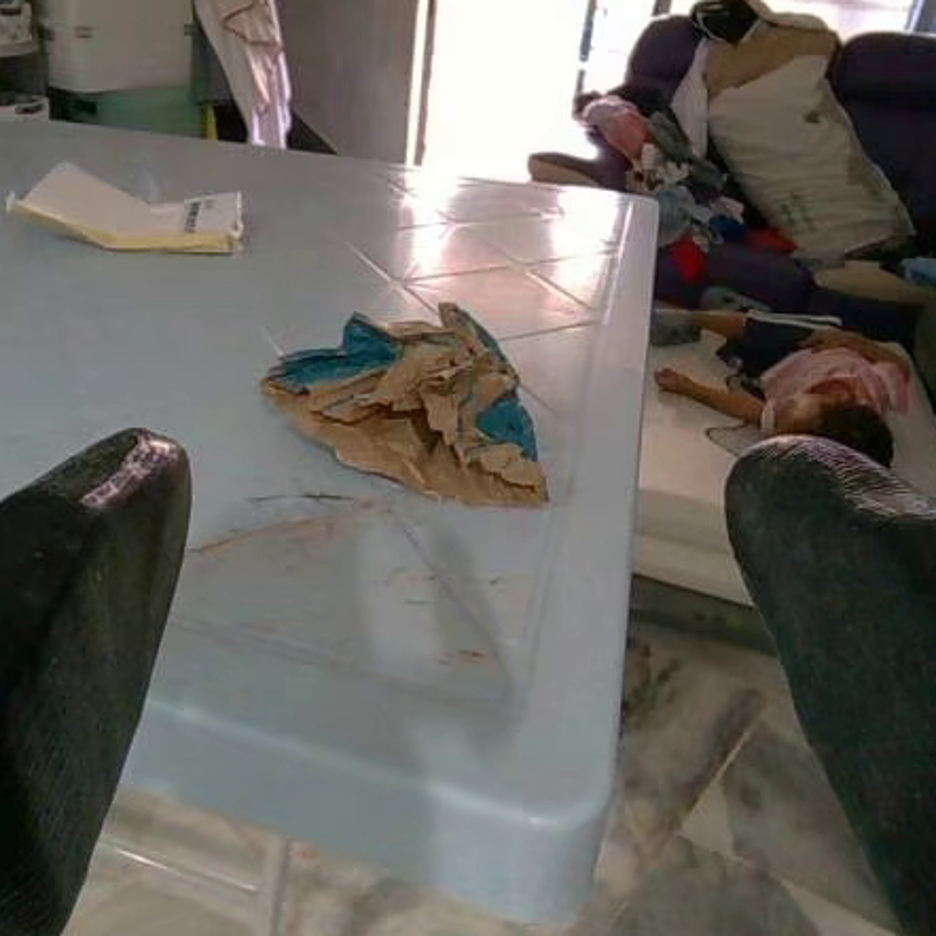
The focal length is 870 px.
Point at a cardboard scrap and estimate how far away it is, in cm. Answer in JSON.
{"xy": [414, 401], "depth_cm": 35.9}
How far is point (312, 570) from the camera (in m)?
0.298
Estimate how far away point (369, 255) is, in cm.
64.5
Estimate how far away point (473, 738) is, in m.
0.232
